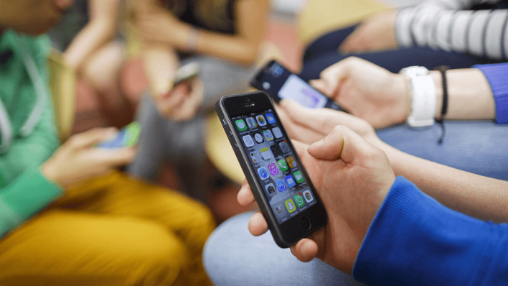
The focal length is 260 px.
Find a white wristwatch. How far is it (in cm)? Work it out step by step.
Location: (421, 96)
Edge pixels: (418, 67), (424, 126)
Apparent size = √((424 - 418)² + (126 - 67)²) = 59 px
Physical size ≈ 5.1 cm
Distance = focal length · physical size / apparent size = 260 · 5.1 / 59 = 22.5 cm
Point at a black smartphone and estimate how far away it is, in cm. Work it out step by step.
Location: (271, 167)
Edge pixels: (237, 95), (306, 236)
Apparent size = √((306 - 237)² + (236 - 95)²) = 157 px
Physical size ≈ 12.8 cm
Distance = focal length · physical size / apparent size = 260 · 12.8 / 157 = 21.2 cm
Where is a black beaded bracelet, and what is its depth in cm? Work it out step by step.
Location: (444, 99)
Edge pixels: (442, 142), (444, 65)
Apparent size = √((444 - 442)² + (142 - 65)²) = 77 px
Physical size ≈ 6.7 cm
Distance = focal length · physical size / apparent size = 260 · 6.7 / 77 = 22.6 cm
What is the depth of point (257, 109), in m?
0.229
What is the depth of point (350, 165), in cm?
20.3
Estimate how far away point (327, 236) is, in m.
0.218
